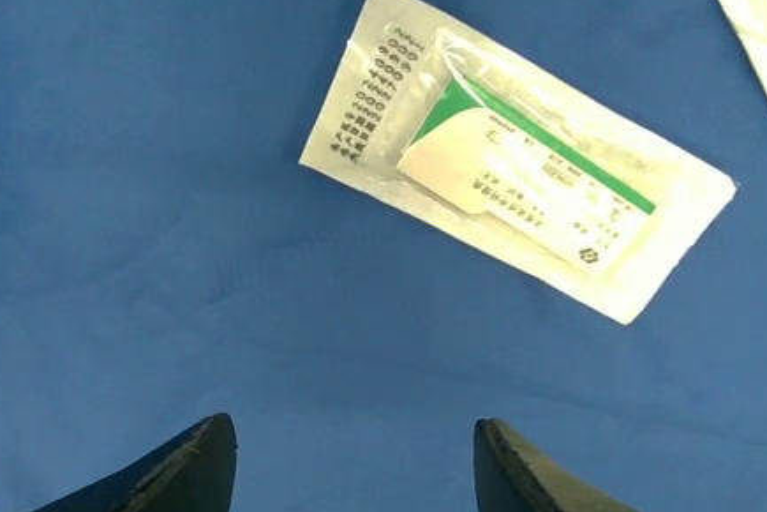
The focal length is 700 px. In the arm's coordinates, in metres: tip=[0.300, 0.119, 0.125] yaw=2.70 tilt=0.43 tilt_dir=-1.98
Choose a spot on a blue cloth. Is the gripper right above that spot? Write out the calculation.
Blue cloth: at (141, 269)
Spot straight below the gripper: (374, 266)
Gap right in the picture: about -0.083 m
Gap up in the picture: about 0.000 m
Picture right, in the arm's axes = (cos(yaw), sin(yaw)) = (cos(2.70), sin(2.70)) = (-0.904, 0.427)
Picture up, in the arm's axes = (-sin(yaw), cos(yaw)) = (-0.427, -0.904)
Move = gap right * picture right + gap up * picture up = -0.083 * (-0.904, 0.427) + 0.000 * (-0.427, -0.904) = (0.075, -0.035) m
Goal = tip + move = (0.300, 0.119) + (0.075, -0.035) = (0.375, 0.084) m
Length of the move = sqrt(0.075^2 + (-0.035)^2) = 0.083 m
Lined up (within 0.02 m)? 0.083 >= 0.02, so no
